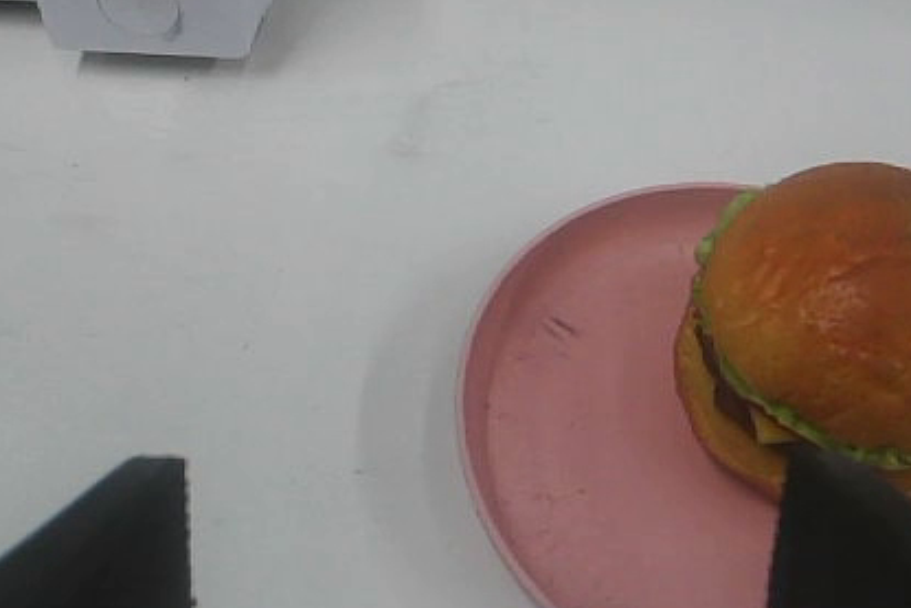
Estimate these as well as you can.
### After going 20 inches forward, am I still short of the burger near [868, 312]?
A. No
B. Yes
A

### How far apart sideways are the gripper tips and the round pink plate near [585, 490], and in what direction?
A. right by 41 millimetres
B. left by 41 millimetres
A

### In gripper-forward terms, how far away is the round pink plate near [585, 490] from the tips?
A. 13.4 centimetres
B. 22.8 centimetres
B

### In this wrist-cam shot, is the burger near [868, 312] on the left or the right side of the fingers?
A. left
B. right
B

